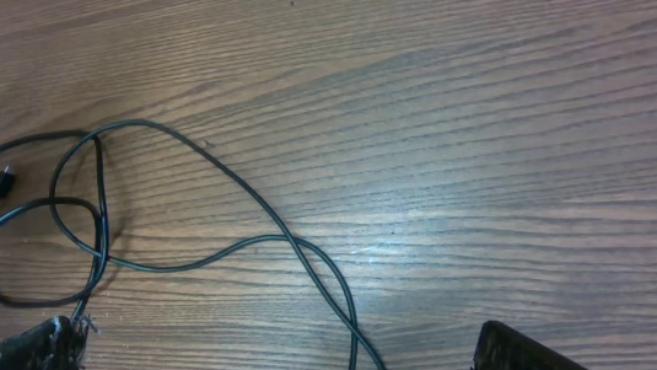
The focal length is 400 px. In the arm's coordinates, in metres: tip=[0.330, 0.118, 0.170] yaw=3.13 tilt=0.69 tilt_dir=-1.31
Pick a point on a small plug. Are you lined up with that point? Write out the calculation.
Small plug: pixel (5, 182)
Going straight down, the gripper lands at: (342, 306)
Offset right in the image ~ -0.295 m
Offset up in the image ~ 0.102 m
Image right, in the arm's axes = (cos(yaw), sin(yaw)) = (cos(3.13), sin(3.13)) = (-1.000, 0.012)
Image up, in the arm's axes = (-sin(yaw), cos(yaw)) = (-0.012, -1.000)
Move = offset right * image right + offset up * image up = -0.295 * (-1.000, 0.012) + 0.102 * (-0.012, -1.000) = (0.294, -0.106) m
Target = tip + move = (0.330, 0.118) + (0.294, -0.106) = (0.624, 0.012) m
Length of the move = sqrt(0.294**2 + (-0.106)**2) = 0.313 m
Lined up (within 0.02 m)? 0.313 >= 0.02, so no
